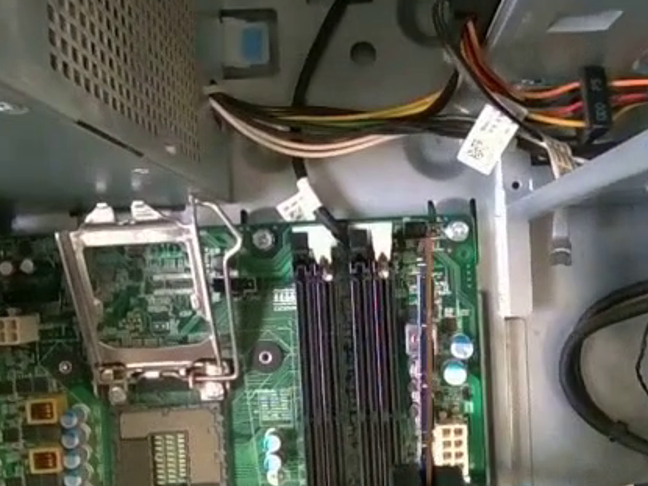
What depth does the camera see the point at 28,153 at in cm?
14.3 cm.
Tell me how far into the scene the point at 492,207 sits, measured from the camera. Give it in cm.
23.5 cm.
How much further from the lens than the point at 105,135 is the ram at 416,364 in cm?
8.9 cm.
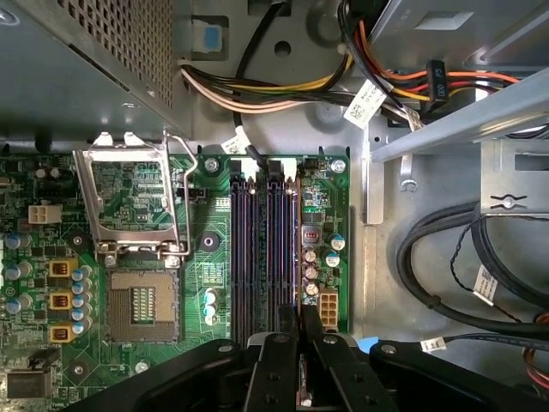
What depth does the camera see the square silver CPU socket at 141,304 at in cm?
19.2 cm.
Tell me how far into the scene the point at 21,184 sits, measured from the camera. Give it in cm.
18.9 cm.
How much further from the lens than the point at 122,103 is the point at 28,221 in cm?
6.7 cm.
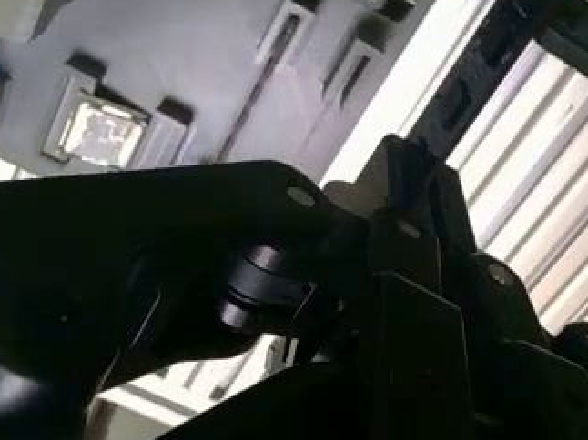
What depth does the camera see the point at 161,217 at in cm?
9.3 cm.
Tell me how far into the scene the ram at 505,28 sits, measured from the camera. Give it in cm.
14.0 cm.
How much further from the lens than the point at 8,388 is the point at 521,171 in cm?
30.1 cm.
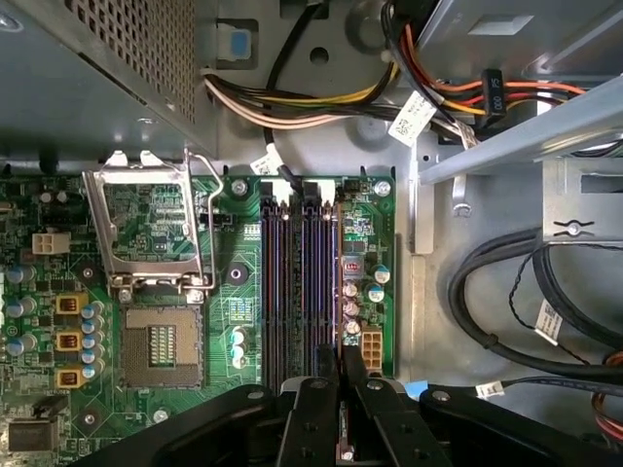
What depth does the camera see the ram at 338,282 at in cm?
18.6 cm.
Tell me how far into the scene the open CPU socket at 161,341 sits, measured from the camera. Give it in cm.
19.3 cm.
